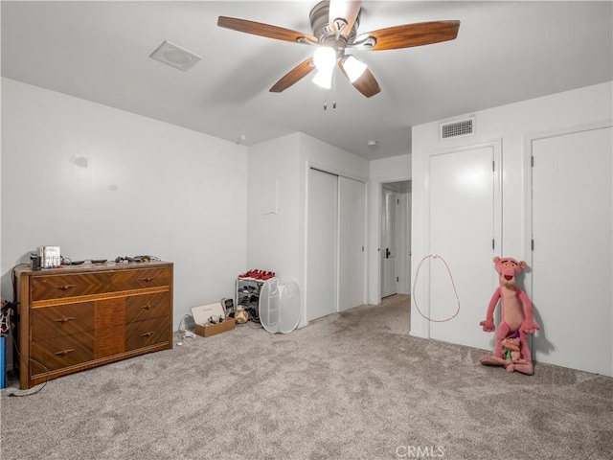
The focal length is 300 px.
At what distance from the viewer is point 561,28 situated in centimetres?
192

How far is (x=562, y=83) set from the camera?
2.62 meters

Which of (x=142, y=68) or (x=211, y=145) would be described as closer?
(x=142, y=68)

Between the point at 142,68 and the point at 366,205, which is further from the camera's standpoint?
the point at 366,205

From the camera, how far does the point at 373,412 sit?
1974 millimetres

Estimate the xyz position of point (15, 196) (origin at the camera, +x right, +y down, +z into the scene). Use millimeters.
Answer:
(-2537, -288, 2641)

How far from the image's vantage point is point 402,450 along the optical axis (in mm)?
1627

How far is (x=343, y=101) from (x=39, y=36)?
2.35 m

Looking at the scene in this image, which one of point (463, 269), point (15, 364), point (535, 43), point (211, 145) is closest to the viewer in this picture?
point (535, 43)

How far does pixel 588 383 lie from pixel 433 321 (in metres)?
1.32

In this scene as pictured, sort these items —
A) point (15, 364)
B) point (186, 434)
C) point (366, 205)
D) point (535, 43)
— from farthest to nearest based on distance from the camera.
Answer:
point (366, 205) > point (15, 364) > point (535, 43) > point (186, 434)

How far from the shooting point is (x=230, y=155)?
432 cm

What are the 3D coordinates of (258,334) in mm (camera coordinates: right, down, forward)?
(-562, 1219, 3518)

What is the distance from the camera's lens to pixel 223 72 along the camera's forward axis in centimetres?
246

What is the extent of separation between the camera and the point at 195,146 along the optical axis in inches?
155

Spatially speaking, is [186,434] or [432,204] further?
[432,204]

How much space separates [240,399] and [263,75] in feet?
8.18

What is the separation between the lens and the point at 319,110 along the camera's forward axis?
3.18 meters

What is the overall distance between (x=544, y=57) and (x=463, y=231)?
165 cm

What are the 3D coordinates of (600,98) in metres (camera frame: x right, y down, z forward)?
(2.53, -1.14, 2.61)

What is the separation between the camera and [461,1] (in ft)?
5.59

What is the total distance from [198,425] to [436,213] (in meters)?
3.00

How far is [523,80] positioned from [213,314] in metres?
3.99
